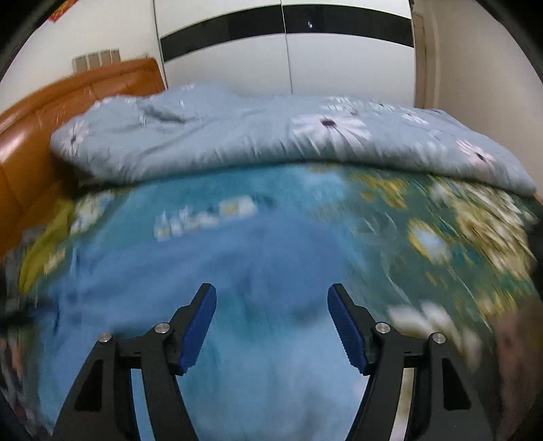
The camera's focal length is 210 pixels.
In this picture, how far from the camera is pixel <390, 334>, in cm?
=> Approximately 6.6cm.
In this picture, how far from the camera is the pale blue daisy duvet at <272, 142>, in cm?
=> Approximately 44.5cm.
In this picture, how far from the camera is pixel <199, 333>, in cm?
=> Approximately 8.3cm.
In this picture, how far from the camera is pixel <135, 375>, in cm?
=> Approximately 16.3cm.
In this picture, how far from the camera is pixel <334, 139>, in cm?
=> Approximately 40.9cm.
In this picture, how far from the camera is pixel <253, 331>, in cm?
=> Approximately 20.3cm.
